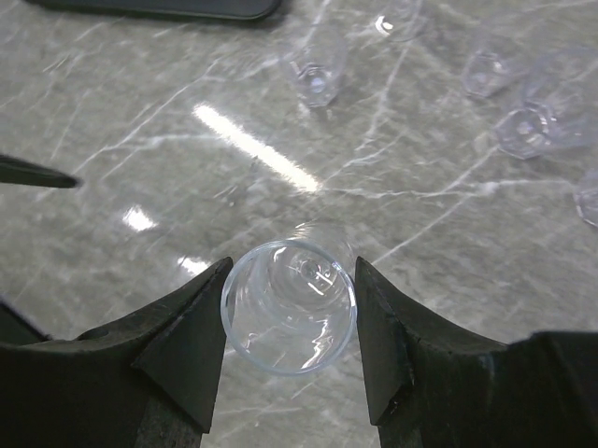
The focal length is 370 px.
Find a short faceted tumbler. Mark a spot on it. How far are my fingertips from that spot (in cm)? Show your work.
Where the fingertips would meet: pixel (292, 267), depth: about 14.9 cm
Short faceted tumbler: pixel (312, 61), depth: about 42.2 cm
Forward = object depth - fingertip depth = 42.2 - 14.9 = 27.3 cm
Right of the fingertips: about 1.3 cm
Down from the fingertips: about -20.4 cm
Distance = sqrt(forward^2 + right^2 + down^2) = sqrt(27.3^2 + 1.3^2 + (-20.4)^2) = 34.1 cm
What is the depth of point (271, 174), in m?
0.42
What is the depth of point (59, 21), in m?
0.46
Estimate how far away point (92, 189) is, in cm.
44.0
